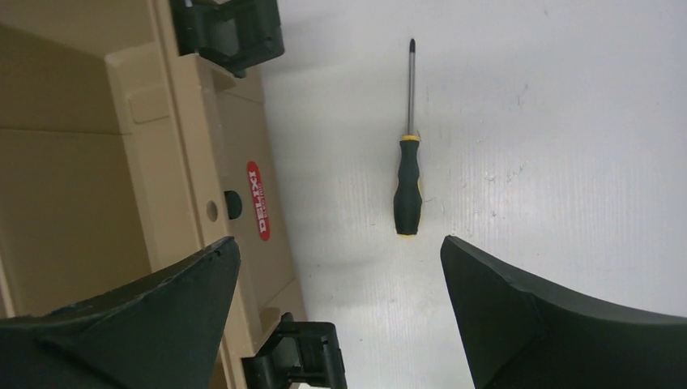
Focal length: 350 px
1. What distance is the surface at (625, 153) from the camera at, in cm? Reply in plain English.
From where the picture was taken, the surface at (625, 153) is about 32.4 cm away.
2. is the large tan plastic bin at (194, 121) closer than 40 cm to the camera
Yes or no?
Yes
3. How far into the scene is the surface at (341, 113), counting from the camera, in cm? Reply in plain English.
Relative to the camera, the surface at (341, 113) sits at a depth of 37.9 cm.
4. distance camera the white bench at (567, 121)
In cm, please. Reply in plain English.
The distance from the camera to the white bench at (567, 121) is 33.1 cm.
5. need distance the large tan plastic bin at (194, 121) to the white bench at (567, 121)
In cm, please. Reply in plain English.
From the large tan plastic bin at (194, 121) to the white bench at (567, 121) it is 32.9 cm.
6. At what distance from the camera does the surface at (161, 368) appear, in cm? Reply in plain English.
The depth of the surface at (161, 368) is 8.5 cm.
